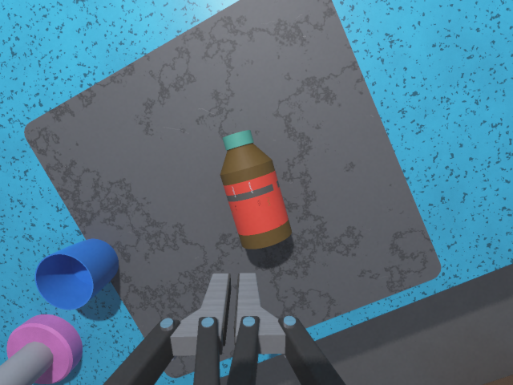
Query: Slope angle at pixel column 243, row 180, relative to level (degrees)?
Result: 6°
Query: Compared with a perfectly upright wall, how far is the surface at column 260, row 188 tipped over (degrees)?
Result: 67°
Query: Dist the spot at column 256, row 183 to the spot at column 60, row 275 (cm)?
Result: 26.6 centimetres
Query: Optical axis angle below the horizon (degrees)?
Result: 79°
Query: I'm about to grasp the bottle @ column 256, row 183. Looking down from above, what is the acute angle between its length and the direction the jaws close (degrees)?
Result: 75°
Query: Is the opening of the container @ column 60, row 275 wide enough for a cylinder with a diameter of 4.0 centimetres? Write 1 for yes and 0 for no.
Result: 1
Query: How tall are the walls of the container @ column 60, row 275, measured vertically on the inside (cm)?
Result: 4.7 centimetres
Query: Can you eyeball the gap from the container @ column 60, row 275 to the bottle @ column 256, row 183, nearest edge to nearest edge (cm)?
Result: 16.0 centimetres
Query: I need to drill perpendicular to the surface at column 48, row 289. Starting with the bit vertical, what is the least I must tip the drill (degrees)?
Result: 89°
